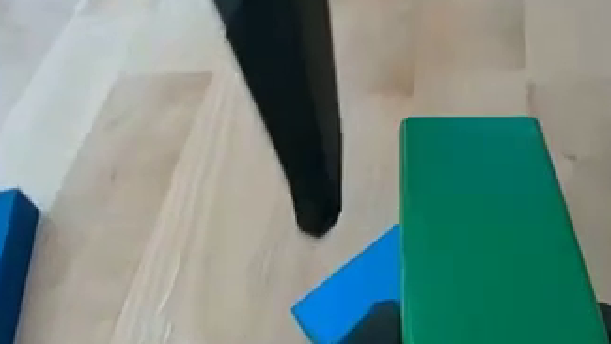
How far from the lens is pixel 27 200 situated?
25.8 cm

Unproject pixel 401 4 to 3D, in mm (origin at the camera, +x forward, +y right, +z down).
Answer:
(299, 47, -80)

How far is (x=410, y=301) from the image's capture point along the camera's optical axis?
0.088m

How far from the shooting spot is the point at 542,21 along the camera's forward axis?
10.44 inches

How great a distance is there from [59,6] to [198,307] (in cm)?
22.8

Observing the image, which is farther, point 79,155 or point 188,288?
point 79,155

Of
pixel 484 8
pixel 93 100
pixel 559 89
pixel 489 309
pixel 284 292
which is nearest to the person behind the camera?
pixel 489 309

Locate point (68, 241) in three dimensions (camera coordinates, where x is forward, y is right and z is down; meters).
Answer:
(0.249, -0.087, 0.027)

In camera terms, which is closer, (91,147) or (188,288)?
(188,288)

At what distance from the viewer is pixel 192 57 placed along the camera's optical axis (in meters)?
0.310

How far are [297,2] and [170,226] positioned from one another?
16.0 cm

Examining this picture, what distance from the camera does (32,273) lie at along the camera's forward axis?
24.3 cm

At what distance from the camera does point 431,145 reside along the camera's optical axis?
118 millimetres

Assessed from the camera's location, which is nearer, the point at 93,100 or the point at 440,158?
the point at 440,158

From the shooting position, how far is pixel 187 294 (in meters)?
0.217

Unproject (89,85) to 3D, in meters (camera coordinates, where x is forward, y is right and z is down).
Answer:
(0.314, -0.098, -0.039)

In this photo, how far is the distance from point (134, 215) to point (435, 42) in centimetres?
14.6

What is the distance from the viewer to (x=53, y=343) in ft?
0.719

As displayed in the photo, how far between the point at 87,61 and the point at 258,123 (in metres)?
0.110

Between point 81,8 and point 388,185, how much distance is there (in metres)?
0.222

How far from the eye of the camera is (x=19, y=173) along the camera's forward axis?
284 mm

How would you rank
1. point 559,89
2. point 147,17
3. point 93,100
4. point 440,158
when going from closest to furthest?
point 440,158 → point 559,89 → point 93,100 → point 147,17
